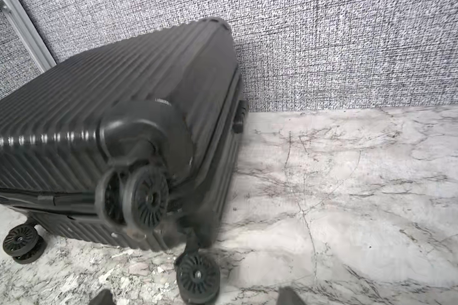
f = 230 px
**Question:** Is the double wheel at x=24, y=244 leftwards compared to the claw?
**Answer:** Yes

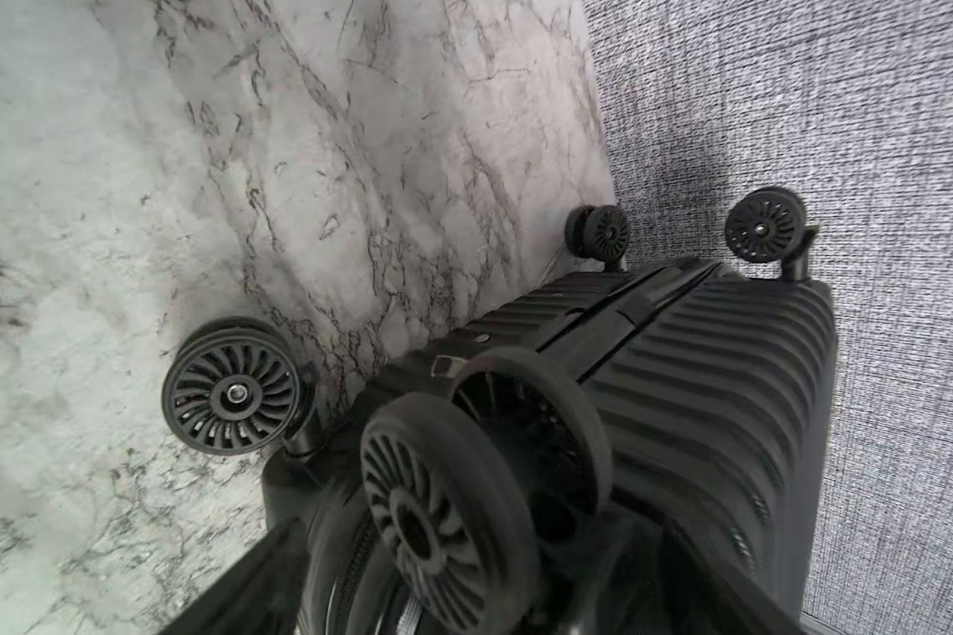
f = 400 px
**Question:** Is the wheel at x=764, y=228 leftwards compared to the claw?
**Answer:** No

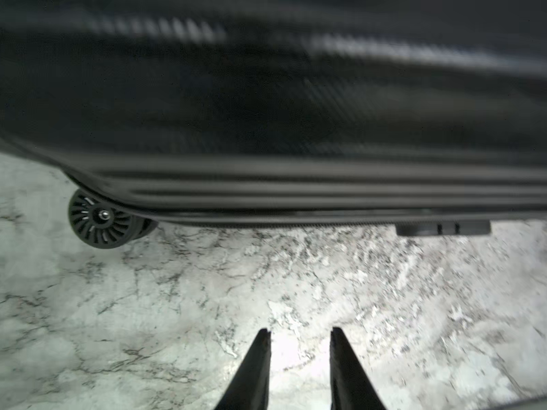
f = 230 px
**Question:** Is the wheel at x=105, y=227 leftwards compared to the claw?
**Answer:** Yes

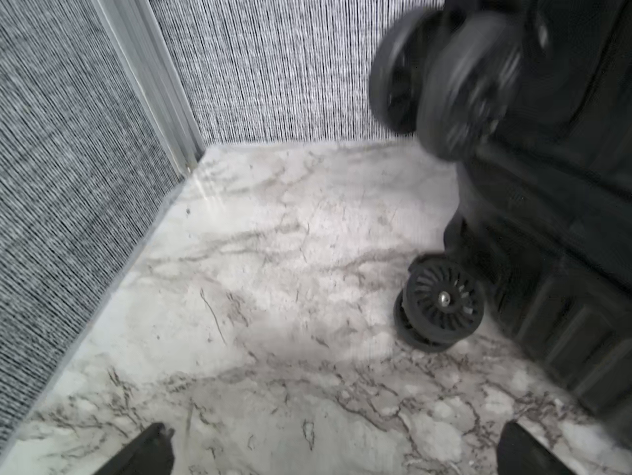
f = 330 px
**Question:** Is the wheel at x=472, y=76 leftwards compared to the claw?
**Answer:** No

